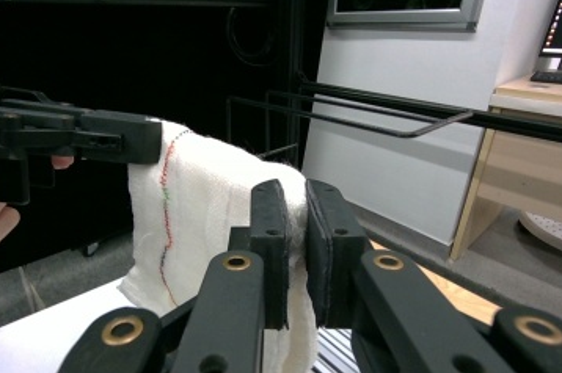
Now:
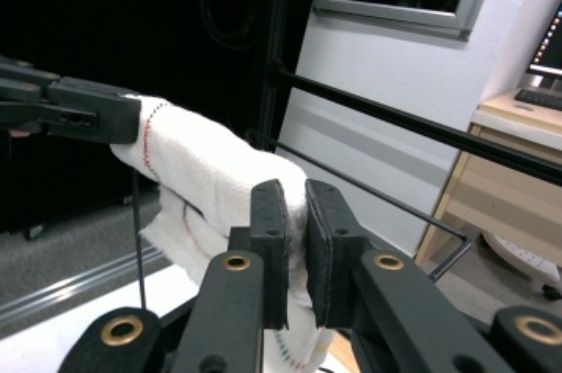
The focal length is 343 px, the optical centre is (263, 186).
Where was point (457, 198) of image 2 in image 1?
[486, 181]
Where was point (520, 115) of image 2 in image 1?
[537, 92]
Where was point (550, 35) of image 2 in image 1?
[557, 18]
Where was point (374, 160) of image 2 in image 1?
[400, 155]
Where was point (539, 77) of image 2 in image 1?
[555, 60]
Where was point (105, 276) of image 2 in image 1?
hidden
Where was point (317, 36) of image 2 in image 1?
[333, 48]
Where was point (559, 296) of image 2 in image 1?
out of view
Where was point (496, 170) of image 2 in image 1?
[521, 148]
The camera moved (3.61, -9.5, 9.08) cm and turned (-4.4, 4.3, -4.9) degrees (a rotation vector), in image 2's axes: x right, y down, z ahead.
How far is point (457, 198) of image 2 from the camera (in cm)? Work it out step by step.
In image 1: (486, 181)
Lens distortion: small
With the camera's turn undone = (486, 181) rotated by (4.4, -4.3, 4.9) degrees = (452, 173)
Shift in y = 173 - 198 = -25 px
Pixels from centre = 173 - 186 = -13 px
Depth = (focal length * move down - pixels from centre * move ahead) / shift = (343 * (-9.5) - (-13) * 9.08) / (-25) = (-3258.5 - (-118.04)) / (-25) = -3140.46 / (-25) = 125.6 cm
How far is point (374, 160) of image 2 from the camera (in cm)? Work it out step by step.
In image 1: (400, 155)
Lens distortion: small
With the camera's turn undone = (400, 155) rotated by (4.4, -4.3, 4.9) degrees = (375, 140)
Shift in y = 140 - 160 = -20 px
Pixels from centre = 140 - 186 = -46 px
Depth = (focal length * move down - pixels from centre * move ahead) / shift = (343 * (-9.5) - (-46) * 9.08) / (-20) = (-3258.5 - (-417.68)) / (-20) = -2840.82 / (-20) = 142.0 cm
